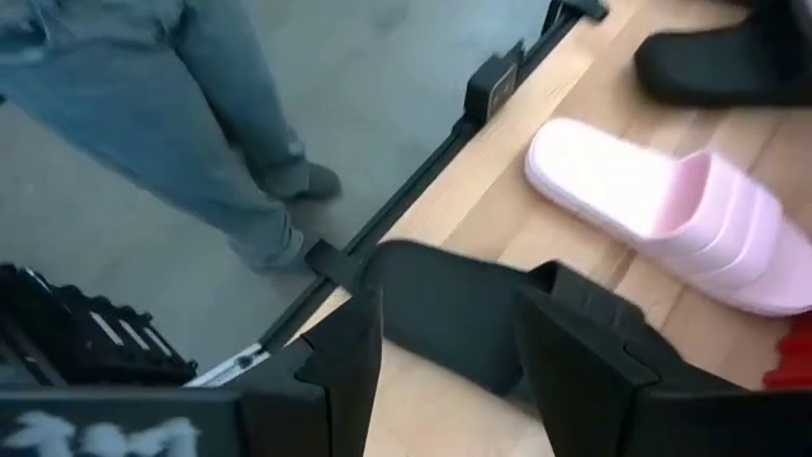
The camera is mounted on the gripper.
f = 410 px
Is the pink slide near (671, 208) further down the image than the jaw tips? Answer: No.
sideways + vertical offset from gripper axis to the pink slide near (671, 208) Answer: It's 205 millimetres right and 44 millimetres down in the gripper's frame.
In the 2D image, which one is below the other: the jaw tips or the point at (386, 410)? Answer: The point at (386, 410) appears below the jaw tips in the 2D image.
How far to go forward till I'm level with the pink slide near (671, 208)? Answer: Still 222 millimetres.
